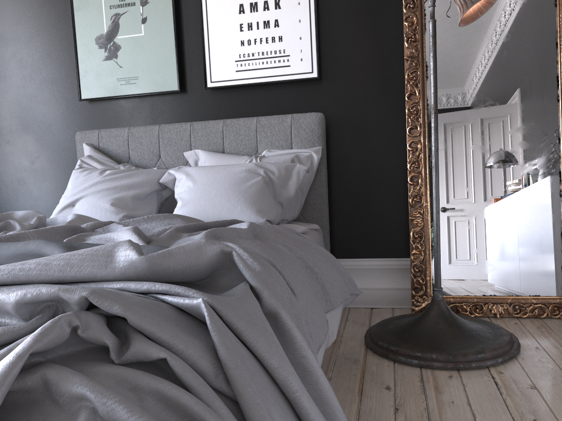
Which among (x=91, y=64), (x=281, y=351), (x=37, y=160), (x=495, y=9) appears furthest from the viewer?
(x=37, y=160)

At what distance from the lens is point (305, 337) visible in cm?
153

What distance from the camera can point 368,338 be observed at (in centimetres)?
256

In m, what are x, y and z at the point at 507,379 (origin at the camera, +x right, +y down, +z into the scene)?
(0.96, 0.68, 2.07)

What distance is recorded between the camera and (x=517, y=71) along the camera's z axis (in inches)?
113

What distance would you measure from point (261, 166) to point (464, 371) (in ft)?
4.83

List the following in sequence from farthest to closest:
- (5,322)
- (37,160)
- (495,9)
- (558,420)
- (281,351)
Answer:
(37,160), (495,9), (558,420), (281,351), (5,322)

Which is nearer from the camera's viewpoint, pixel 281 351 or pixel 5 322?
pixel 5 322

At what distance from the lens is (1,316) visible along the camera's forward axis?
883mm

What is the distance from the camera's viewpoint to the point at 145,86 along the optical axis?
341 cm

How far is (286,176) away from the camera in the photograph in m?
2.79

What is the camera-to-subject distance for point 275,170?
277 cm

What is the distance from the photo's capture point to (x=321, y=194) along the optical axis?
312 centimetres

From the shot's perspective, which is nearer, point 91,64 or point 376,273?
point 376,273

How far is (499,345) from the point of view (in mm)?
2299

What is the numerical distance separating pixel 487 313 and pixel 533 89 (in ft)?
4.42

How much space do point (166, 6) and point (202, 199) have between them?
1564 mm

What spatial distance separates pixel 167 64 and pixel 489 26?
2.08 m

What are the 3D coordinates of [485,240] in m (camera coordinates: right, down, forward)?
(1.23, 0.12, 2.91)

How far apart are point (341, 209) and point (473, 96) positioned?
1.06 meters

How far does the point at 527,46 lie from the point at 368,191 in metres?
1.25

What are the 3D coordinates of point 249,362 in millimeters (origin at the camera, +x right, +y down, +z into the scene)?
(-60, 276, 945)

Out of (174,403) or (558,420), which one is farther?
(558,420)
